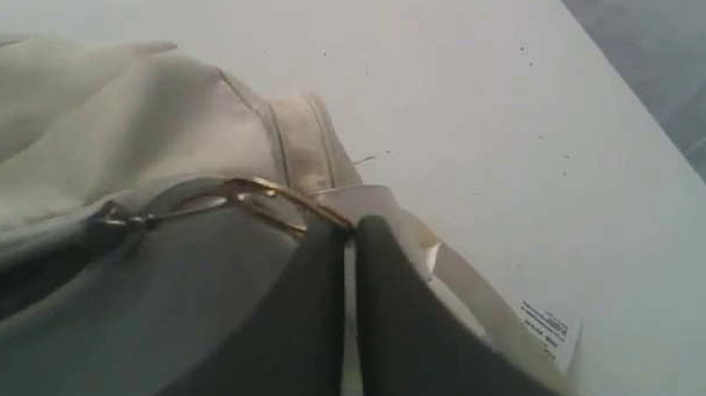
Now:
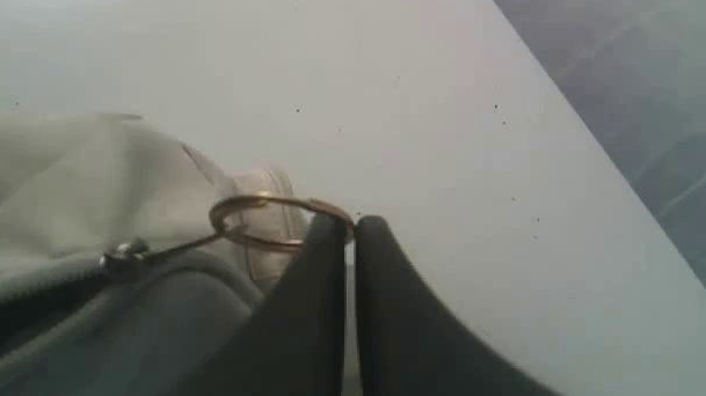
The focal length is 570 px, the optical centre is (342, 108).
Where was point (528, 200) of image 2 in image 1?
[556, 142]
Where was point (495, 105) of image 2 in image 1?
[522, 50]
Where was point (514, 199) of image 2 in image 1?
[542, 141]
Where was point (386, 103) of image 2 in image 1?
[412, 48]
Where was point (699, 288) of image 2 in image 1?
out of view
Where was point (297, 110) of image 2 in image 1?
[324, 55]
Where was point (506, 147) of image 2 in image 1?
[533, 91]
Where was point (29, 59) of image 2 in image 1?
[58, 6]
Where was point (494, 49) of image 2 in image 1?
out of view
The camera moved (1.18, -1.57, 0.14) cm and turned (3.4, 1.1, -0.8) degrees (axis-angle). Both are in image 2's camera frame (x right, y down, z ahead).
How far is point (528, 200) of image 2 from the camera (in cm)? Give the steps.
In image 1: (556, 142)
Lens distortion: small
With the camera's turn undone = (556, 142) rotated by (-3.4, -1.1, 0.8) degrees = (544, 179)
Parallax in y = 179 - 200 = -21 px
Pixels from centre = 179 - 108 = 71 px
Depth = (focal length * move down - pixels from centre * move ahead) / parallax = (570 * (-1.57) - 71 * 0.14) / (-21) = (-894.9 - 9.94) / (-21) = -904.84 / (-21) = 43.1 cm
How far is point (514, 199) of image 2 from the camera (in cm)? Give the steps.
In image 1: (542, 141)
Lens distortion: small
With the camera's turn undone = (542, 141) rotated by (-3.4, -1.1, 0.8) degrees = (530, 177)
Parallax in y = 177 - 199 = -22 px
Pixels from centre = 177 - 108 = 69 px
Depth = (focal length * move down - pixels from centre * move ahead) / parallax = (570 * (-1.57) - 69 * 0.14) / (-22) = (-894.9 - 9.66) / (-22) = -904.56 / (-22) = 41.1 cm
